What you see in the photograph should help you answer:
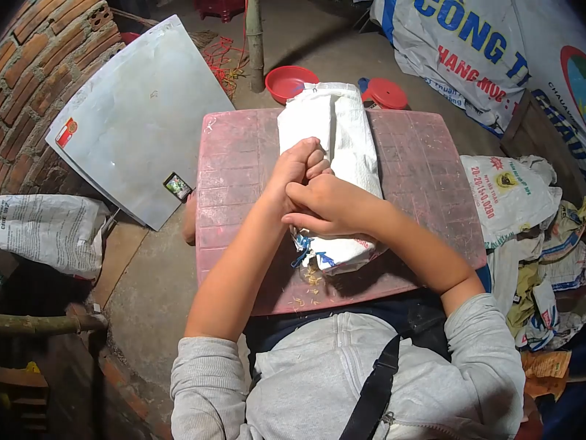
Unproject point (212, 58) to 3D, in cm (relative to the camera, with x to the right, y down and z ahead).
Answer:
(-49.1, -97.5, 104.7)

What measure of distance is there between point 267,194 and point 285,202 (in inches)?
1.04

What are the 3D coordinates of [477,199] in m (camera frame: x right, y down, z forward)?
(0.890, -0.099, 0.817)

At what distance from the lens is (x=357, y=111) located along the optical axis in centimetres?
38.8

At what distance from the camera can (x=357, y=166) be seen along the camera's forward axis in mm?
355

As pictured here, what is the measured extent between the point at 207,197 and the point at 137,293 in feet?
2.287

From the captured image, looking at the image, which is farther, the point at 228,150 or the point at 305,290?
the point at 228,150

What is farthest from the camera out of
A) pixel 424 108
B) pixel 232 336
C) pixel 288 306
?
pixel 424 108

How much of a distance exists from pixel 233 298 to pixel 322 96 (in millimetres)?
366

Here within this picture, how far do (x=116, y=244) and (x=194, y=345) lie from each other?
2.859ft

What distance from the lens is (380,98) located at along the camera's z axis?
34.93 inches

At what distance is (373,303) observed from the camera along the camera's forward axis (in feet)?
1.231

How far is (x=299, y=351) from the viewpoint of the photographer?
26.3 centimetres

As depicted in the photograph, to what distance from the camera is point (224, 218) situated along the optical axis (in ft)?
1.244

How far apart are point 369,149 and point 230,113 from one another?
0.300 meters

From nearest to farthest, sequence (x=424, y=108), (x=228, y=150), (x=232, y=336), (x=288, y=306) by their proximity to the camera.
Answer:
(x=232, y=336), (x=288, y=306), (x=228, y=150), (x=424, y=108)

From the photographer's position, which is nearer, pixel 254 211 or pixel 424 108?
pixel 254 211

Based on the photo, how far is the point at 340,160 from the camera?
14.28 inches

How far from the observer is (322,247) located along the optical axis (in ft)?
0.990

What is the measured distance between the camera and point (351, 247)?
11.68 inches

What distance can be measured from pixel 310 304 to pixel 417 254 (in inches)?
7.30

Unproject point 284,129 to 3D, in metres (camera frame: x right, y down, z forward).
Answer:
(-0.016, -0.160, 0.380)

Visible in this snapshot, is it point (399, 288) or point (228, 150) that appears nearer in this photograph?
point (399, 288)
